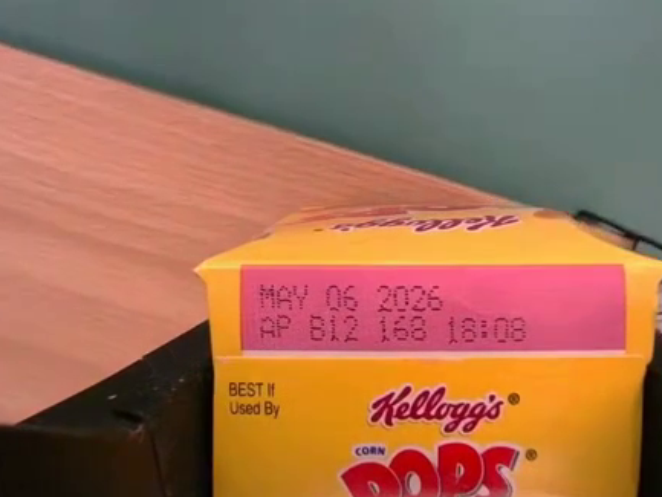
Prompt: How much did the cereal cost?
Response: The photo doesn't show a price, so I can't tell how much it cost.

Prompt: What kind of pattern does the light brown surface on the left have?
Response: It has a wood grain pattern with faint streaks.

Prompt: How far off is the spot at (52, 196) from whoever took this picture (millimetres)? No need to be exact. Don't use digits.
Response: Two hundred seven millimetres

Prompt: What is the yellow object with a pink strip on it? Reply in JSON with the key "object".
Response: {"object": "Kellogg's Corn Pops cereal box"}

